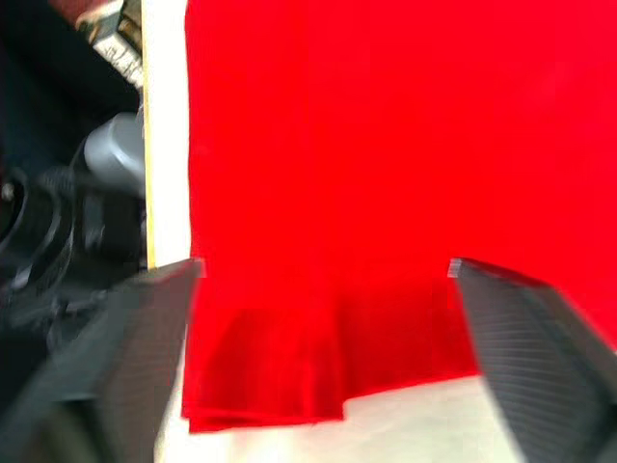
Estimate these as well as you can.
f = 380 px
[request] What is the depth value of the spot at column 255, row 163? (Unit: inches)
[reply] 6.6 inches.
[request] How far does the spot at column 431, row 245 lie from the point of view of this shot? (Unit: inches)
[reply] I'd say 4.8 inches.
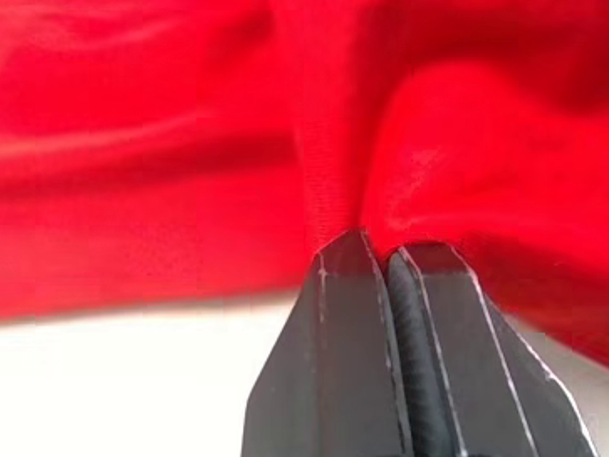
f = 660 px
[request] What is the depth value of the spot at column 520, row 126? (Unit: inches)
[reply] 4.5 inches.
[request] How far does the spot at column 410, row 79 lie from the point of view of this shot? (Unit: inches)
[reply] I'd say 4.5 inches.
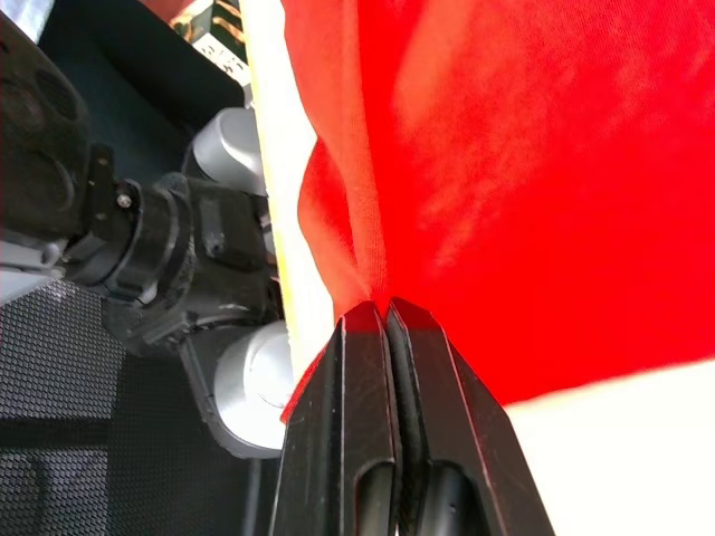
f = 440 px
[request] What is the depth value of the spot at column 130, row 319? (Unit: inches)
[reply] 11.8 inches.
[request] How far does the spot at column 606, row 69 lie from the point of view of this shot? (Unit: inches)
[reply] I'd say 4.6 inches.
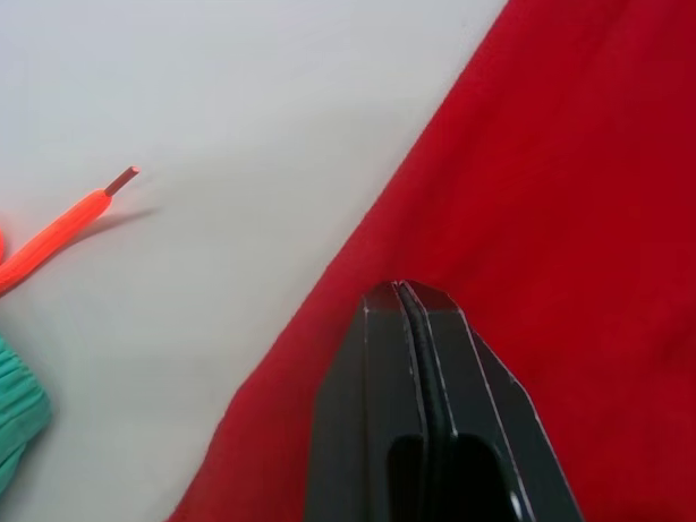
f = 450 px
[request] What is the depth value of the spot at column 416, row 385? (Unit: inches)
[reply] 2.4 inches.
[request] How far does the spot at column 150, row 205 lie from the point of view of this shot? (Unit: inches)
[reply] I'd say 4.7 inches.
